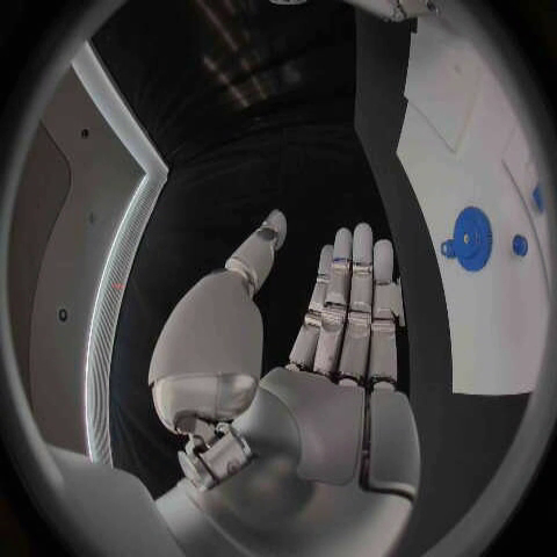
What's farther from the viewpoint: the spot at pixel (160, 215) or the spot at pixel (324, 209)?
the spot at pixel (160, 215)
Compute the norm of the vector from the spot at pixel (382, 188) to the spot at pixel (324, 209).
0.330 meters
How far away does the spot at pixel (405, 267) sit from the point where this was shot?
0.310 meters
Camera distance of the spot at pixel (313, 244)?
0.675 meters
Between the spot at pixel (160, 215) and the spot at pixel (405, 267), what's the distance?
1.689 meters
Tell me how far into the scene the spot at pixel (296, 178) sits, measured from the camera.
0.808 meters
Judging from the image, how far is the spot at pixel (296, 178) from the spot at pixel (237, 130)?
0.723 meters
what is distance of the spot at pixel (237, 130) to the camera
1.047 meters
